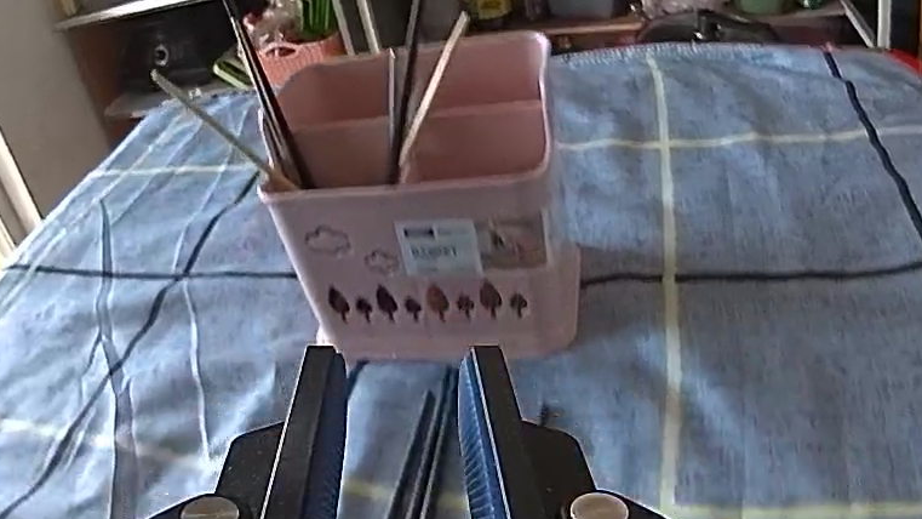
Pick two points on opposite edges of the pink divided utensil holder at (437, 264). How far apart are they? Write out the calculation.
Physical size ≈ 13.9 cm
Edge pixels: (278, 230), (553, 189)
Size in the image = √((553 - 278)² + (230 - 189)²) = 278 px
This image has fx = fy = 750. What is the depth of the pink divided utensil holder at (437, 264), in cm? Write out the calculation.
Depth = focal length × physical size / size in the image = 750 × 13.9 / 278 = 37.5 cm
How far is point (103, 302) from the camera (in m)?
0.51
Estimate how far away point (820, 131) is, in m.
0.48
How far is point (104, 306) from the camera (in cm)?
50.3
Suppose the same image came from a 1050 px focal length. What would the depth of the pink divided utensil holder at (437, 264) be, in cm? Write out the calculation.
Depth = focal length × physical size / size in the image = 1050 × 13.9 / 278 = 52.5 cm
